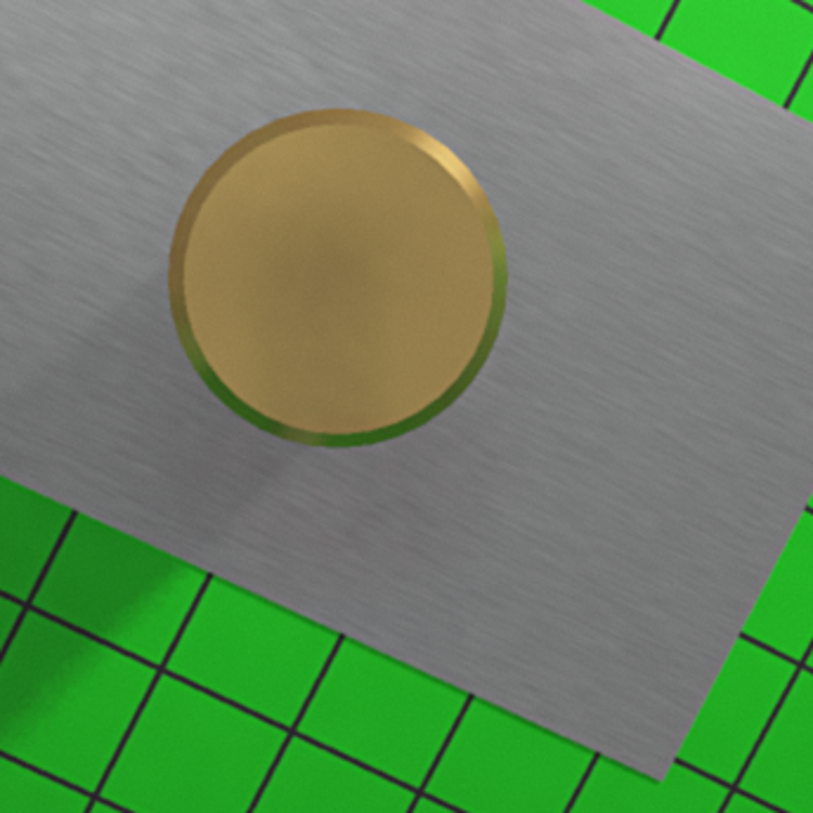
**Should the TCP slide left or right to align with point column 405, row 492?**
Right, that's it.

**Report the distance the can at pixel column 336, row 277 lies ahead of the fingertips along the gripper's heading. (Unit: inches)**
Looks like 4.2 inches.

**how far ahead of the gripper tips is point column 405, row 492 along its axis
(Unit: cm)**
Point column 405, row 492 is 16.5 centimeters ahead.

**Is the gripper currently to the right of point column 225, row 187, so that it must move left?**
Yes.

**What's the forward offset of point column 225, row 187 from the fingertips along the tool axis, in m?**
0.115 meters ahead.

